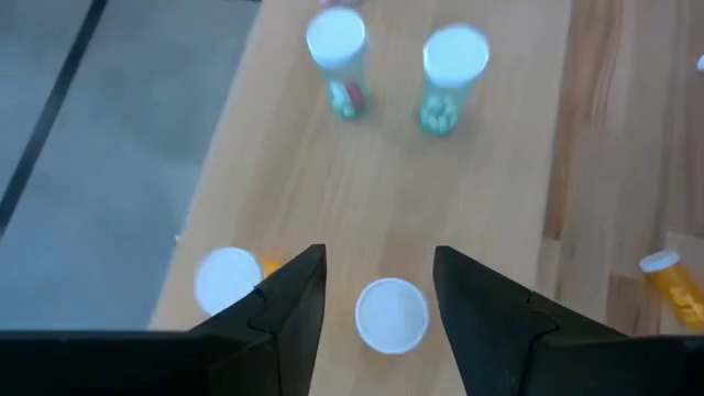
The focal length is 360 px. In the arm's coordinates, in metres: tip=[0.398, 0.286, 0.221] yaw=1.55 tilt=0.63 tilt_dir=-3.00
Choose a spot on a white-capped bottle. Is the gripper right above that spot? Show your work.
White-capped bottle: pixel (392, 315)
Going straight down, the gripper lands at: (392, 277)
Offset right in the image ≈ 0.000 m
Offset up in the image ≈ -0.016 m
Image right, in the arm's axes = (cos(yaw), sin(yaw)) = (cos(1.55), sin(1.55)) = (0.021, 1.000)
Image up, in the arm's axes = (-sin(yaw), cos(yaw)) = (-1.000, 0.021)
Move = offset right * image right + offset up * image up = 0.000 * (0.021, 1.000) + (-0.016) * (-1.000, 0.021) = (0.016, 0.000) m
New position = tip + move = (0.398, 0.286) + (0.016, 0.000) = (0.414, 0.286) m
Length of the move = sqrt(0.016^2 + 0.000^2) = 0.016 m
Lined up (within 0.02 m)? 0.016 < 0.02, so yes
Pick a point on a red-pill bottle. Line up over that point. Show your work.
Red-pill bottle: pixel (334, 50)
Going straight down, the gripper lands at: (392, 277)
Offset right in the image ≈ -0.021 m
Offset up in the image ≈ 0.094 m
Image right, in the arm's axes = (cos(yaw), sin(yaw)) = (cos(1.55), sin(1.55)) = (0.021, 1.000)
Image up, in the arm's axes = (-sin(yaw), cos(yaw)) = (-1.000, 0.021)
Move = offset right * image right + offset up * image up = -0.021 * (0.021, 1.000) + 0.094 * (-1.000, 0.021) = (-0.094, -0.019) m
New position = tip + move = (0.398, 0.286) + (-0.094, -0.019) = (0.304, 0.267) m
Length of the move = sqrt((-0.094)^2 + (-0.019)^2) = 0.096 m
Lined up to begin with (within 0.02 m)? 0.096 >= 0.02, so no
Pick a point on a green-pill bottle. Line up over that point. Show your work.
Green-pill bottle: pixel (455, 61)
Going straight down, the gripper lands at: (392, 277)
Offset right in the image ≈ 0.030 m
Offset up in the image ≈ 0.085 m
Image right, in the arm's axes = (cos(yaw), sin(yaw)) = (cos(1.55), sin(1.55)) = (0.021, 1.000)
Image up, in the arm's axes = (-sin(yaw), cos(yaw)) = (-1.000, 0.021)
Move = offset right * image right + offset up * image up = 0.030 * (0.021, 1.000) + 0.085 * (-1.000, 0.021) = (-0.084, 0.032) m
New position = tip + move = (0.398, 0.286) + (-0.084, 0.032) = (0.314, 0.318) m
Length of the move = sqrt((-0.084)^2 + 0.032^2) = 0.090 m
Lined up to begin with (within 0.02 m)? 0.090 >= 0.02, so no
